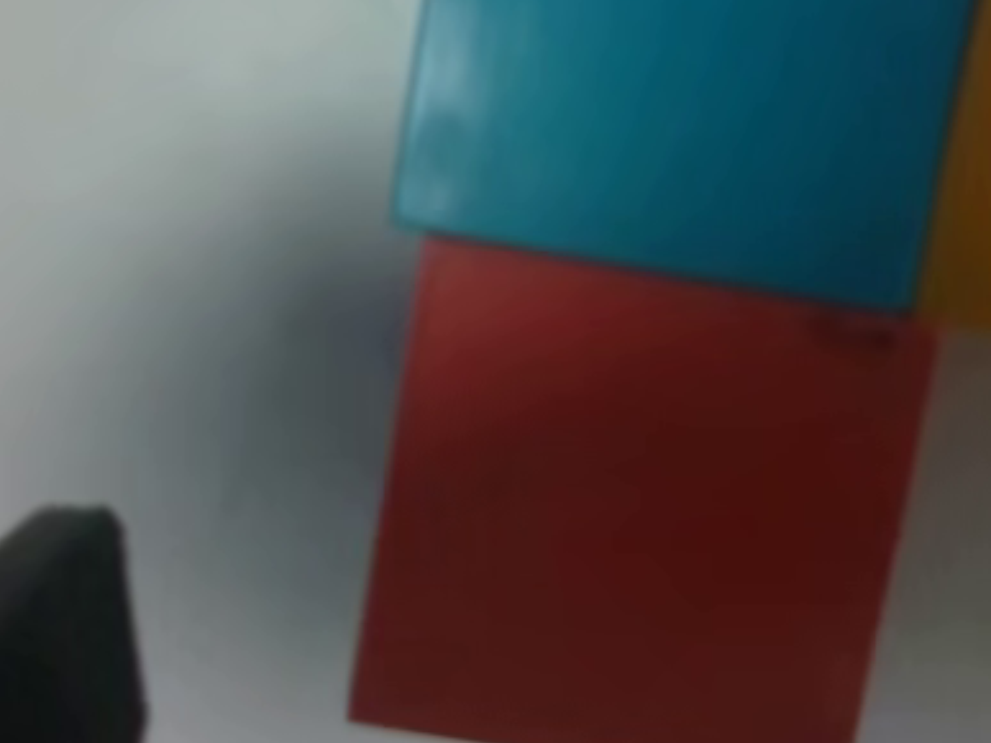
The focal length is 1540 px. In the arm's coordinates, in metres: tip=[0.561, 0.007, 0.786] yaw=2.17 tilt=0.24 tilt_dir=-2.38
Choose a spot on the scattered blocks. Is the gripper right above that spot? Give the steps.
Scattered blocks: pixel (715, 301)
Going straight down, the gripper lands at: (602, 561)
Gap right in the image ≈ 0.008 m
Gap up in the image ≈ 0.021 m
Image right, in the arm's axes = (cos(yaw), sin(yaw)) = (cos(2.17), sin(2.17)) = (-0.564, 0.826)
Image up, in the arm's axes = (-sin(yaw), cos(yaw)) = (-0.826, -0.564)
Move = gap right × image right + gap up × image up = 0.008 × (-0.564, 0.826) + 0.021 × (-0.826, -0.564) = (-0.022, -0.005) m
Goal = tip + move = (0.561, 0.007) + (-0.022, -0.005) = (0.539, 0.002) m
Distance to move = √((-0.022)² + (-0.005)²) = 0.023 m
Lined up (within 0.02 m)? 0.023 ≥ 0.02, so no
